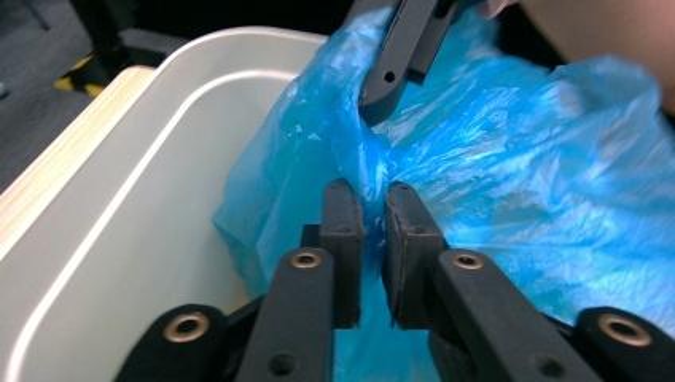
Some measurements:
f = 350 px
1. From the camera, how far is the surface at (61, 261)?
around 10.9 centimetres
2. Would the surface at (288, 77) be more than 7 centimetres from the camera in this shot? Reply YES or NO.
YES
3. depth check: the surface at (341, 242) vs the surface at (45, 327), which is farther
the surface at (45, 327)
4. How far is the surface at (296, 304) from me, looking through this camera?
around 6.1 centimetres
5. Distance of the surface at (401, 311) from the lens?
around 8.4 centimetres
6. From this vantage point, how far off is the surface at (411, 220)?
around 8.7 centimetres
